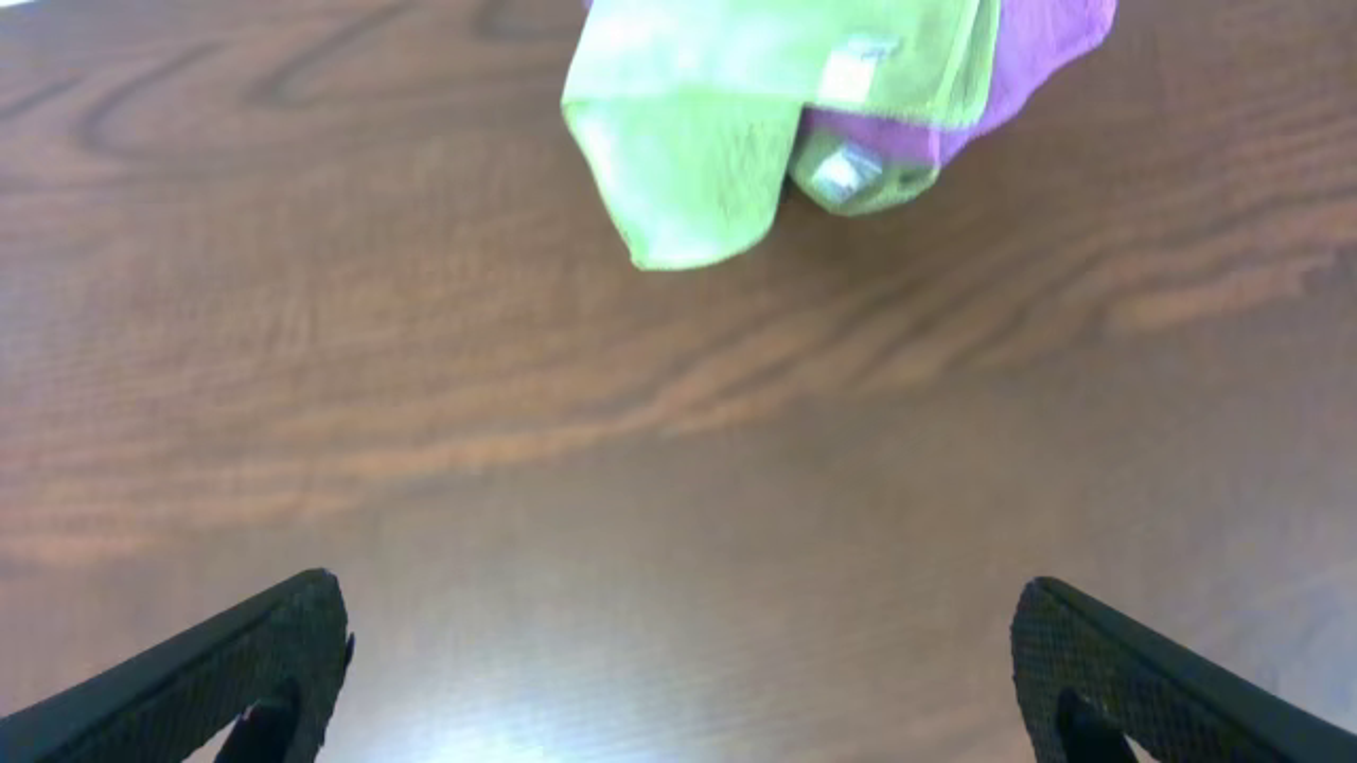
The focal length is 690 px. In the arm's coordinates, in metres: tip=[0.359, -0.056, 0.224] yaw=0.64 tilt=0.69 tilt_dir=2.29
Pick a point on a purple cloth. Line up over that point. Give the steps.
Purple cloth: at (1052, 30)
Going straight down, the gripper lands at: (707, 584)
Gap right in the picture ≈ 0.185 m
Gap up in the picture ≈ 0.281 m
Picture right, in the arm's axes = (cos(yaw), sin(yaw)) = (cos(0.64), sin(0.64)) = (0.802, 0.597)
Picture up, in the arm's axes = (-sin(yaw), cos(yaw)) = (-0.597, 0.802)
Move = gap right × picture right + gap up × picture up = 0.185 × (0.802, 0.597) + 0.281 × (-0.597, 0.802) = (-0.019, 0.336) m
Goal = tip + move = (0.359, -0.056) + (-0.019, 0.336) = (0.340, 0.280) m
Length of the move = √((-0.019)² + 0.336²) = 0.337 m
Lined up before moving (within 0.02 m)? 0.337 ≥ 0.02, so no
